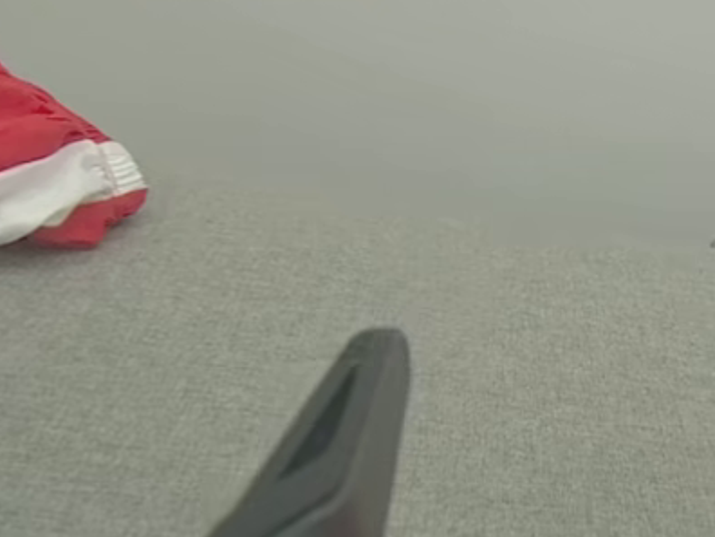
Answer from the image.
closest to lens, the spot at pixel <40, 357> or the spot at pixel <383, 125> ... the spot at pixel <40, 357>
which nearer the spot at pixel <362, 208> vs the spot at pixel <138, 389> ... the spot at pixel <138, 389>
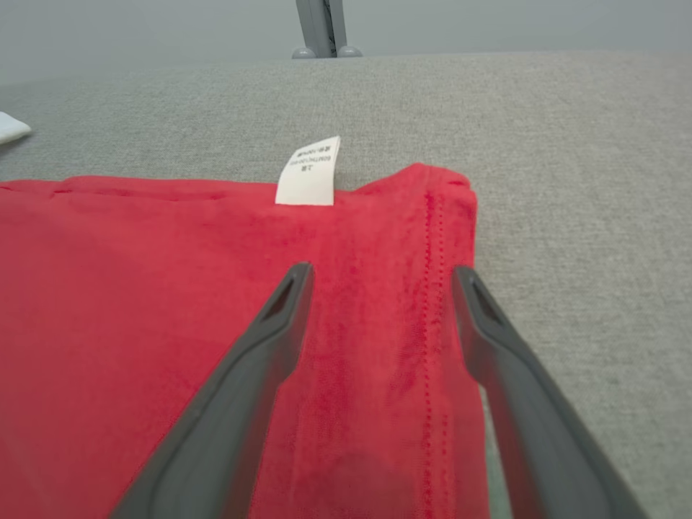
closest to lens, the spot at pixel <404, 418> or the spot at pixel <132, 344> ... the spot at pixel <404, 418>
